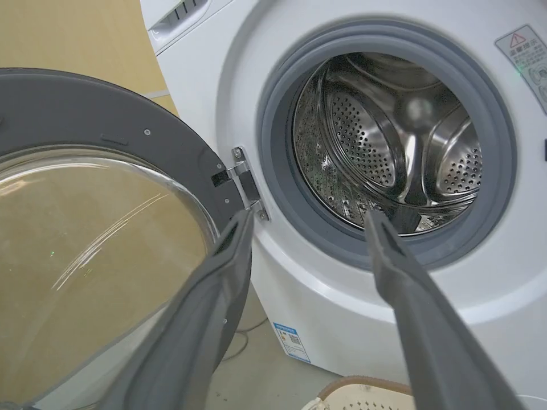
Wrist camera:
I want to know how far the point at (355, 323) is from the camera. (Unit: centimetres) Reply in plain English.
That's 47.9 cm.
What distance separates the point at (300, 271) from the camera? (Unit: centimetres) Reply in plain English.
About 52.5 cm.
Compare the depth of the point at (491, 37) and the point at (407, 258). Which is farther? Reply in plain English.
The point at (491, 37), by depth.
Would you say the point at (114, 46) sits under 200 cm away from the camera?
Yes.
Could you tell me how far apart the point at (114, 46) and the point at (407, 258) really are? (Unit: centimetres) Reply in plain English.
roughly 113.1 cm
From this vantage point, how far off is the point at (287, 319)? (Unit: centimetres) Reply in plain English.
It's 61.2 cm away.
